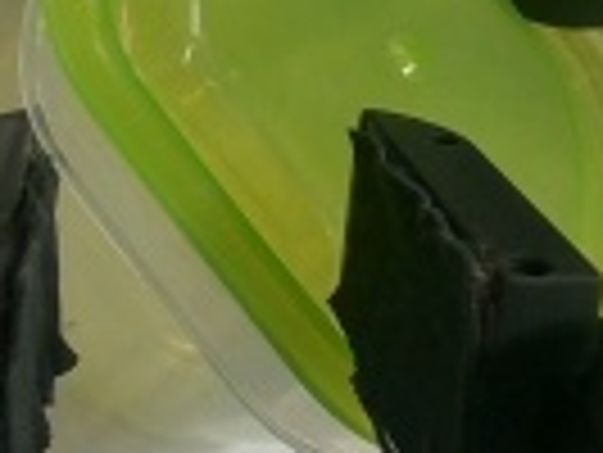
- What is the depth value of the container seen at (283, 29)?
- Looks like 11.3 centimeters.
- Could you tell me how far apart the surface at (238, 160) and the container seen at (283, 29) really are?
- Just about 2.0 centimeters.
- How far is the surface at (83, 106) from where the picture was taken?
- Somewhere near 8.3 centimeters.
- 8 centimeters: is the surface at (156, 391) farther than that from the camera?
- yes
